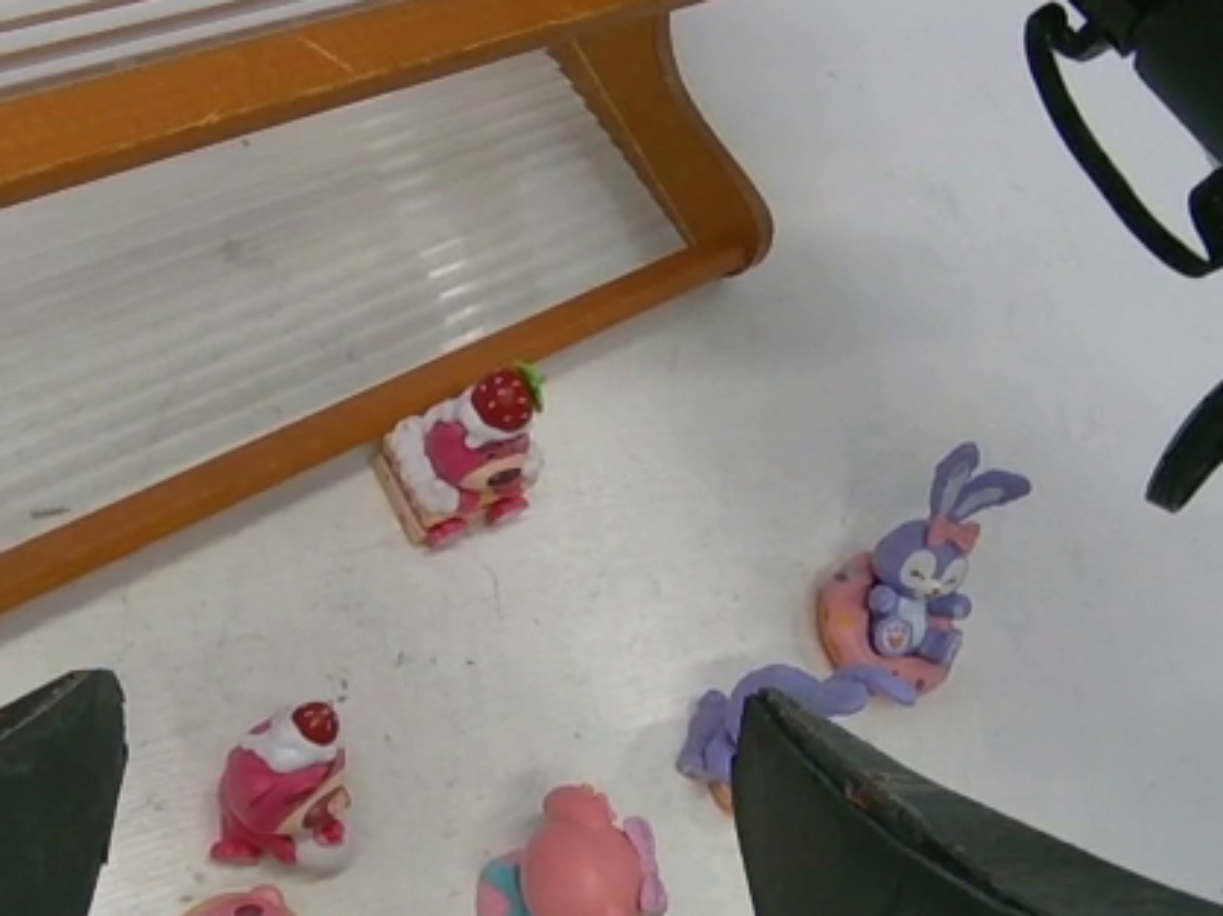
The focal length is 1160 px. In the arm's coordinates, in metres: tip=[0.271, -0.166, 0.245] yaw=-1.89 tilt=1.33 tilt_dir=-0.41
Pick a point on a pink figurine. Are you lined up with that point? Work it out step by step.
Pink figurine: pixel (580, 891)
Where the gripper would land, going straight down: (199, 914)
Gap right in the image ≈ 0.106 m
Gap up in the image ≈ 0.010 m
Image right, in the arm's axes = (cos(yaw), sin(yaw)) = (cos(-1.89), sin(-1.89)) = (-0.314, -0.949)
Image up, in the arm's axes = (-sin(yaw), cos(yaw)) = (0.949, -0.314)
Move = gap right × image right + gap up × image up = 0.106 × (-0.314, -0.949) + 0.010 × (0.949, -0.314) = (-0.024, -0.104) m
Goal = tip + move = (0.271, -0.166) + (-0.024, -0.104) = (0.247, -0.270) m
Length of the move = √((-0.024)² + (-0.104)²) = 0.107 m
Lined up (within 0.02 m)? 0.107 ≥ 0.02, so no
